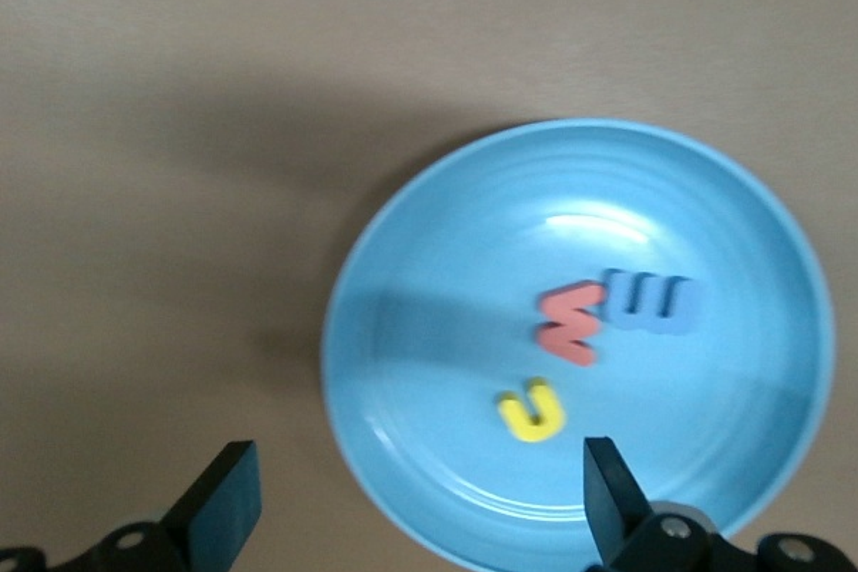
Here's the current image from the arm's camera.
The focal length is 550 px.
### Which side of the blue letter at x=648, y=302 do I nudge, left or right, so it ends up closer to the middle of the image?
Right

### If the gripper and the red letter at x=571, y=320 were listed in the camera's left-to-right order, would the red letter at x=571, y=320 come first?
No

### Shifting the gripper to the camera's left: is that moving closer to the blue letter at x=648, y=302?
No

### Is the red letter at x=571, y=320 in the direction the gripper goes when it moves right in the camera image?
Yes

